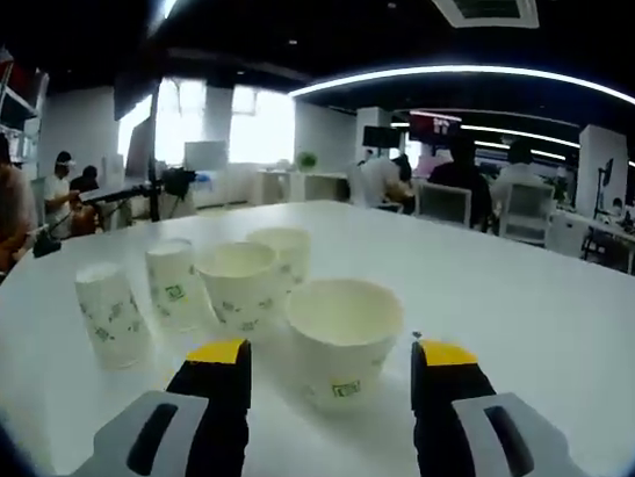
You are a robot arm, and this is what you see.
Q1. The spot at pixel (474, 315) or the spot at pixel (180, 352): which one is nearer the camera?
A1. spot at pixel (180, 352)

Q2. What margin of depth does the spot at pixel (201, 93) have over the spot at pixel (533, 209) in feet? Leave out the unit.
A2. 7.9

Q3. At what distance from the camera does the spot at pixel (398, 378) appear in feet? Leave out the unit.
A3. 0.6

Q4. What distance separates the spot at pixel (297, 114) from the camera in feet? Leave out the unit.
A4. 17.9

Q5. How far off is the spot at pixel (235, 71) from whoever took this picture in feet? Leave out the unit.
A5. 12.4

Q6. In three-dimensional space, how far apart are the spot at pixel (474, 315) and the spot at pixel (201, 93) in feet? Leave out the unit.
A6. 17.1

